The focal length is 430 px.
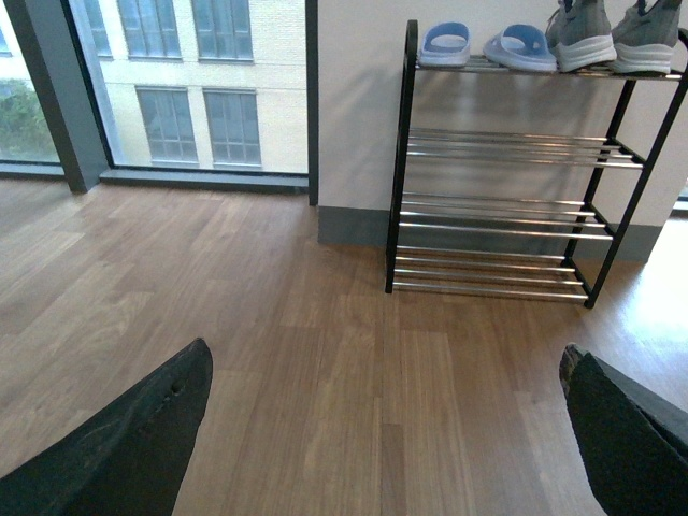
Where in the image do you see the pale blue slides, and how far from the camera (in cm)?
(516, 56), 76.9 cm

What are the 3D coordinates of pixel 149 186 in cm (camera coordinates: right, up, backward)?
(-70.5, 28.0, -155.3)

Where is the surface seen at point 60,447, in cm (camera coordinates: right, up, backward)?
(-4.4, -2.9, -6.6)

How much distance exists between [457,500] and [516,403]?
0.715 ft

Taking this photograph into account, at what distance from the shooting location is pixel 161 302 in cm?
96.0

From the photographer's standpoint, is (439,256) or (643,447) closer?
(643,447)

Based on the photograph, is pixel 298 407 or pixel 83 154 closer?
pixel 298 407

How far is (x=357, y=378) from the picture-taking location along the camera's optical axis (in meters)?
0.780

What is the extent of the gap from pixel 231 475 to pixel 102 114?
150.4cm

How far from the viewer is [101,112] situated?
5.233 feet

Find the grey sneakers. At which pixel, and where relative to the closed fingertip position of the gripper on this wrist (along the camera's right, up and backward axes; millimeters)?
[619,31], offset (478, 431, -651)

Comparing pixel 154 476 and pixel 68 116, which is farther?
pixel 68 116

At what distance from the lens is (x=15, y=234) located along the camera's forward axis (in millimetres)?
1219

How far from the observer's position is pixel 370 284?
1.035 m

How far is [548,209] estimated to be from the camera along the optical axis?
1156mm

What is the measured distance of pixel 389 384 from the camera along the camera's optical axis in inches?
30.27

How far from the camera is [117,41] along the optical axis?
1.496m

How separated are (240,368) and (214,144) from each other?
3.699 feet

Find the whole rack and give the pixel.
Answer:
[504,183]

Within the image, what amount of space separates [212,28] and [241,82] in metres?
0.190
